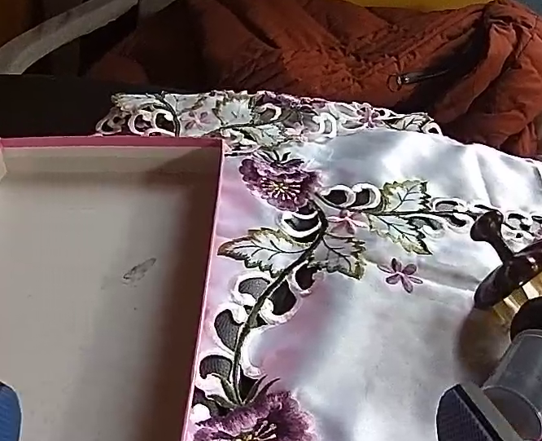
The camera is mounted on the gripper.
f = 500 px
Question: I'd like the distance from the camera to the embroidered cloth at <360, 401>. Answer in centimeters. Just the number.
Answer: 23.1

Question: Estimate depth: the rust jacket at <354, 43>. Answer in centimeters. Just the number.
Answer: 72.6

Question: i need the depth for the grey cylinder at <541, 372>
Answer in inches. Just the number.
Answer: 8.0

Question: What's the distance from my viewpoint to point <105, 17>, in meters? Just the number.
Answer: 0.880

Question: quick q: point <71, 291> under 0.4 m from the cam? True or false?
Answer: true

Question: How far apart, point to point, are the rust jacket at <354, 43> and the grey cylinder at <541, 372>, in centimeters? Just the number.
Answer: 62.3

